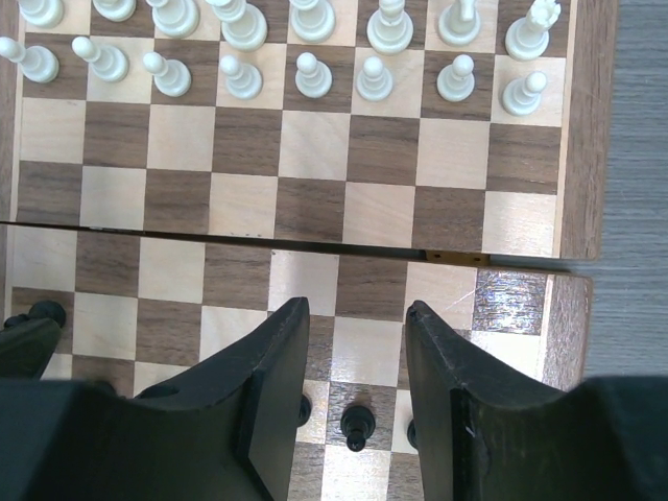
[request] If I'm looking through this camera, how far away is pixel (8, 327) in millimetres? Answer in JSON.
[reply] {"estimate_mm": 196}
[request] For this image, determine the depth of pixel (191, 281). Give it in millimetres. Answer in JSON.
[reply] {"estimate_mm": 210}
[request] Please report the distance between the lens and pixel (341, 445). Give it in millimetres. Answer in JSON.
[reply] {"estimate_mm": 205}
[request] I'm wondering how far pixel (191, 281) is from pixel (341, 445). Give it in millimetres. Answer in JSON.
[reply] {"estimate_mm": 102}
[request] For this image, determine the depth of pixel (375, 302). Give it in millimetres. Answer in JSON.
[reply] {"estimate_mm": 201}
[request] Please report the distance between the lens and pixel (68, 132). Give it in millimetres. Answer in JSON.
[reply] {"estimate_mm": 215}
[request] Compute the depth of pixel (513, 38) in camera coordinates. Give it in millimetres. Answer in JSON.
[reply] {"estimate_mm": 186}
